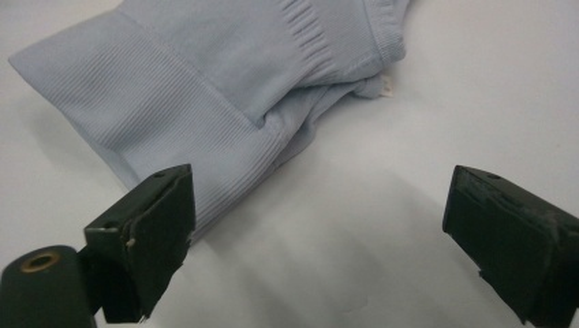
Compared with the spot at pixel (x=138, y=241), is the spot at pixel (x=204, y=66) closer to the camera? (Y/N) Answer: N
Compare the depth of the spot at pixel (x=526, y=94) and the spot at pixel (x=477, y=269). Which is farther? Answer: spot at pixel (x=526, y=94)
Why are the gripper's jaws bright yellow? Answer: The gripper's jaws are not bright yellow; they are dark, nearly black.
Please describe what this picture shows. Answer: The picture shows a light blue-grey knitted garment with ribbed sections lying on a plain white surface, with the dark jaws of a gripper visible at the lower left and right edges.
How far back is the ribbed hem near (x=170, y=115) relative to the spot at pixel (x=103, y=219), as seen by the camera in inches? Number only. Answer: 3.1
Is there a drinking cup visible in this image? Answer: No, there is no drinking cup visible in this image.
